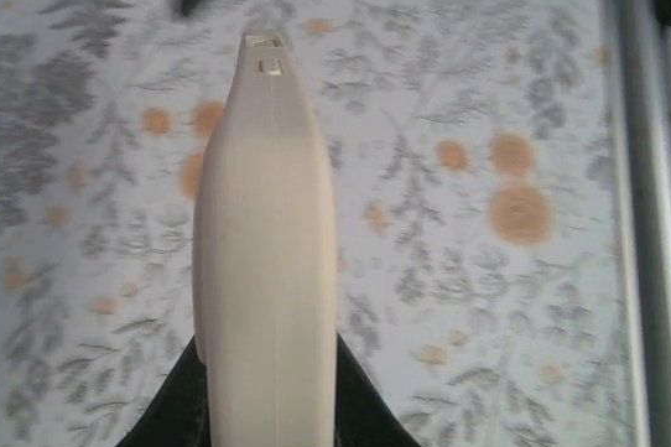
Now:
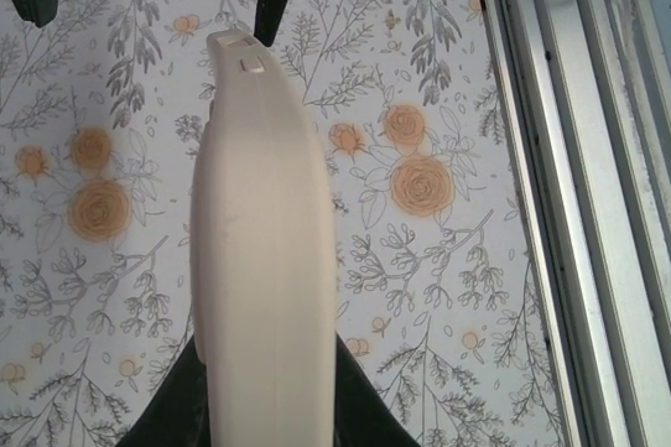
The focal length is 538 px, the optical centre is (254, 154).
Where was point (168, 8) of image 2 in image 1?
[304, 9]
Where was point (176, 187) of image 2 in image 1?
hidden
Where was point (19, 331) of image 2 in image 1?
[116, 269]
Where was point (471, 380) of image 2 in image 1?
[544, 415]
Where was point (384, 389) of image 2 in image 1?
[454, 402]
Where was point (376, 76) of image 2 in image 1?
[491, 104]
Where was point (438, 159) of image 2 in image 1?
[542, 192]
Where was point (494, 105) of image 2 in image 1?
[606, 153]
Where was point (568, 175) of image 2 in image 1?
out of view
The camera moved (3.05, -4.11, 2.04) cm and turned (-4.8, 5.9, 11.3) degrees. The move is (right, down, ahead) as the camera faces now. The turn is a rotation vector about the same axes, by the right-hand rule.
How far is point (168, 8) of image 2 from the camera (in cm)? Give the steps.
Same point in image 1: (304, 9)
Lens distortion: small
Without the rotation = (304, 9) rotated by (4.8, -5.9, -11.3) degrees = (215, -42)
Shift in y = -42 - 8 = -50 px
Pixels from centre = -42 - 154 = -196 px
Depth = (focal length * move down - pixels from centre * move ahead) / shift = (538 * (-4.11) - (-196) * 2.04) / (-50) = (-2211.18 - (-399.84)) / (-50) = -1811.34 / (-50) = 36.2 cm
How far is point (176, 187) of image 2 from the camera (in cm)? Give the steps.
Same point in image 1: hidden, so can't triangulate
Depth by eye ~ 34.0 cm
